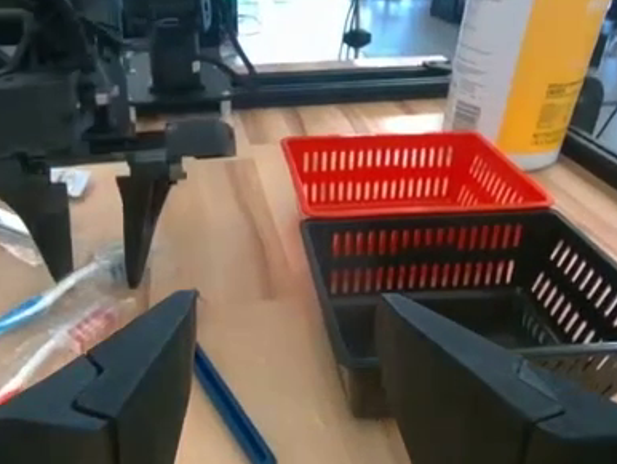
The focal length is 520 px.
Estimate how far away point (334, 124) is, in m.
0.56
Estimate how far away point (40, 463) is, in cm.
4.3
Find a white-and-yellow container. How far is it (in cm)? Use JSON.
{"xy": [539, 36], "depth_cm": 40.3}
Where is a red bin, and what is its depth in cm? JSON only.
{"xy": [411, 180], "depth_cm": 40.8}
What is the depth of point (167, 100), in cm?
57.4
